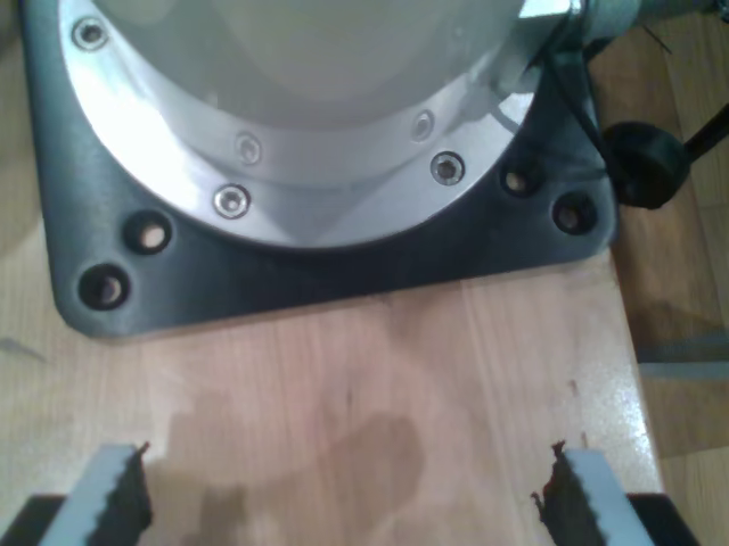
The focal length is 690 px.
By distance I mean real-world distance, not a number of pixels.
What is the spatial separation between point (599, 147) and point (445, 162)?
0.057 meters

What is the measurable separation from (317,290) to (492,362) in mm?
51

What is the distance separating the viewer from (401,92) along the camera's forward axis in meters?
0.094

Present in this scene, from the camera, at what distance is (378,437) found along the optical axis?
0.594 feet

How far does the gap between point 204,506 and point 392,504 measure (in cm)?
4.7

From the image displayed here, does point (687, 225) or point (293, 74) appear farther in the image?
point (687, 225)

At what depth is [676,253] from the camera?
1.019 meters

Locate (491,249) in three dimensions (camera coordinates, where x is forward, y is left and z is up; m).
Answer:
(0.184, -0.033, 0.008)

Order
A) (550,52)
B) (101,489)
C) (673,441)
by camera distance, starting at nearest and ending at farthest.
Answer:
(101,489) < (550,52) < (673,441)

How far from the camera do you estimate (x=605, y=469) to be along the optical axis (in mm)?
115

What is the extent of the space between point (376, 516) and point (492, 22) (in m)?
0.133

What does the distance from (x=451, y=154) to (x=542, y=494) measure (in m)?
0.096

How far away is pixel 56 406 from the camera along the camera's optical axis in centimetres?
17.5

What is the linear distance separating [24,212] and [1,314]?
0.027 m

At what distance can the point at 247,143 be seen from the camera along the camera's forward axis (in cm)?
11.5

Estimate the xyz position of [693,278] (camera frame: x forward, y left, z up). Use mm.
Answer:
(1016, -475, 0)

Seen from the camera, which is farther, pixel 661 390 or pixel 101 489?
pixel 661 390

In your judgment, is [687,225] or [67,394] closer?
[67,394]

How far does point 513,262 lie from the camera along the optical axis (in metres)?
0.184

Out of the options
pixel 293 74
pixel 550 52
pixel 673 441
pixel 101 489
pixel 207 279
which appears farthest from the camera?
pixel 673 441

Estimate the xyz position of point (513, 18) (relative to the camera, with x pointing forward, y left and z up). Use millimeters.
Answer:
(88, -18, 32)

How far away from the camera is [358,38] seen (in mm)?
77

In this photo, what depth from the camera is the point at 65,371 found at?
0.176 meters
